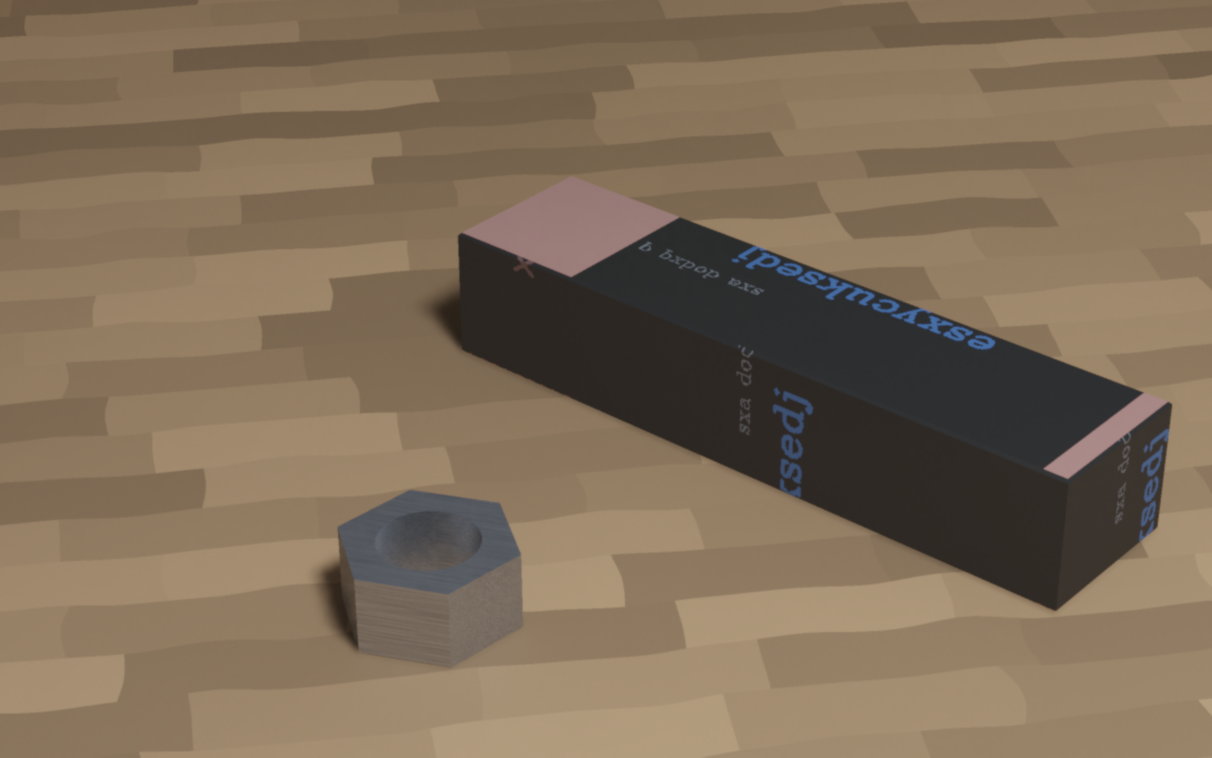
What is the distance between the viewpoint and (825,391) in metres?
0.64

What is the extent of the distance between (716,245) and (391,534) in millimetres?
133

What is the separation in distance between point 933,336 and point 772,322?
0.04m

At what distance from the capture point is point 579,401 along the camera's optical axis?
2.289ft

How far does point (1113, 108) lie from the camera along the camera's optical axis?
33.71 inches

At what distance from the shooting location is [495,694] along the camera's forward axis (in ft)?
1.94

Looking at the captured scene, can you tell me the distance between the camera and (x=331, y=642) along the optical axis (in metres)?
0.61

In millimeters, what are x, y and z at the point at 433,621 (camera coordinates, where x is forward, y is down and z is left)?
(593, 54, 39)

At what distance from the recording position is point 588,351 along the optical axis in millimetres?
688

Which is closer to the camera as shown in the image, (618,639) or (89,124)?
(618,639)

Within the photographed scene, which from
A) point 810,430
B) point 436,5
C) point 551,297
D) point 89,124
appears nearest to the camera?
point 810,430

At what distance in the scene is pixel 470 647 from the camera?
601 millimetres

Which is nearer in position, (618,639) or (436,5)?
(618,639)

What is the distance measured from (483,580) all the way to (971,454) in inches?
4.60

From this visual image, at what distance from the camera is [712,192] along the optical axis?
2.642 ft

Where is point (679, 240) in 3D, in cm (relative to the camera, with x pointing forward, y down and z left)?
(69.9, -3.7, -1.9)
